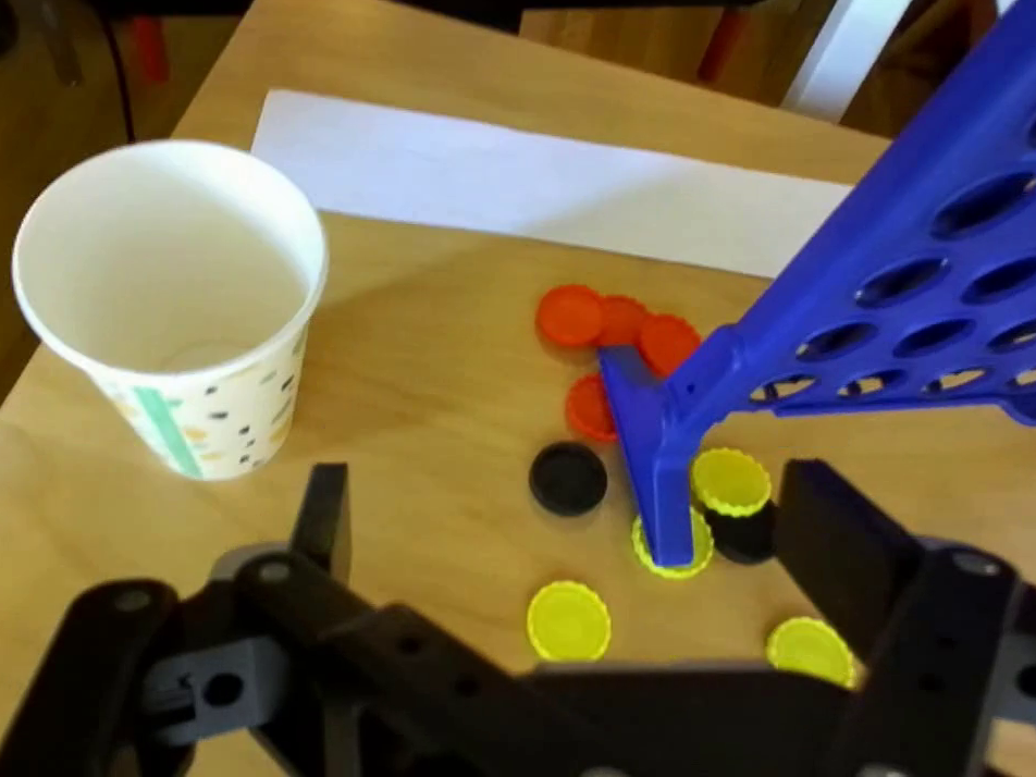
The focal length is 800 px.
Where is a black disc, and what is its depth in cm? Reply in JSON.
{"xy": [568, 480], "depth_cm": 32.1}
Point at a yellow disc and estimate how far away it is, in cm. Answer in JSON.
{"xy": [568, 621], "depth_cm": 29.7}
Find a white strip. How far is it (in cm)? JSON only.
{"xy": [543, 184], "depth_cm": 40.3}
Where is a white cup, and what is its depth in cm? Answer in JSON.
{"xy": [169, 309], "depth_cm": 29.5}
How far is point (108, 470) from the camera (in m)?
0.310
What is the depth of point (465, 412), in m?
0.336
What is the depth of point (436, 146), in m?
0.408
